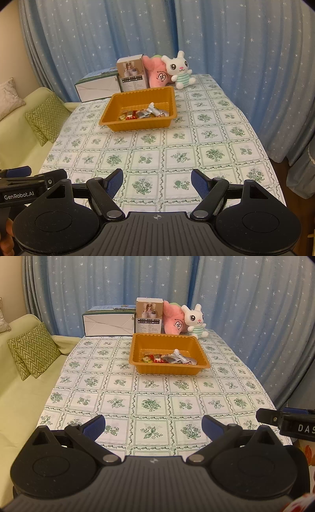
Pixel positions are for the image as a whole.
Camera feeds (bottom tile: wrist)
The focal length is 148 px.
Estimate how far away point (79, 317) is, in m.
1.078
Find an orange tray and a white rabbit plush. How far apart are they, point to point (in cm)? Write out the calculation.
Orange tray: at (167, 369), depth ≈ 48.7 cm
White rabbit plush: at (195, 320), depth ≈ 67.2 cm
Difference in the image plane ≈ 30.9 cm
Depth difference = 67.2 - 48.7 = 18.5 cm
Distance = √(difference in the image plane² + depth difference²) = √(30.9² + 18.5²) = 36.0 cm
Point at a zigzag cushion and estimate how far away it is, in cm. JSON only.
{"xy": [33, 350], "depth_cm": 87.3}
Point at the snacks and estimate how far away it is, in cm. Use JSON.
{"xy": [169, 358], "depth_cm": 52.7}
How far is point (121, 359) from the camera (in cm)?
56.3
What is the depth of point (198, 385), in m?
0.482
